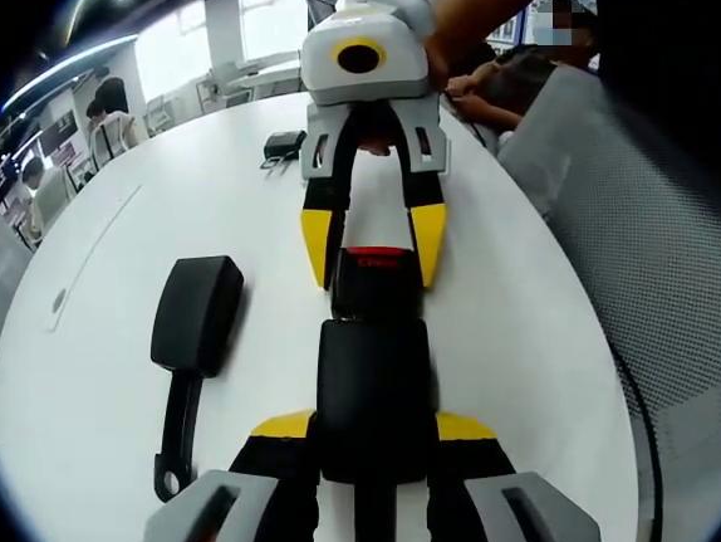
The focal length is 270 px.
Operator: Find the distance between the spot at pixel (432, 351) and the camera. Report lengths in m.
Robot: 0.139
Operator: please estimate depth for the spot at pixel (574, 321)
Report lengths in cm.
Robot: 14.3
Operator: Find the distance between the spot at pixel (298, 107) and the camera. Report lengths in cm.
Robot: 48.9
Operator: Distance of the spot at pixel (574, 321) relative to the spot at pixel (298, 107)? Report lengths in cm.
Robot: 59.7
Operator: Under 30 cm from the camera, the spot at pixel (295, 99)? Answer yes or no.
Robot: no
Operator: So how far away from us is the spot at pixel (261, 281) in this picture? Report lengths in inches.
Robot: 7.0
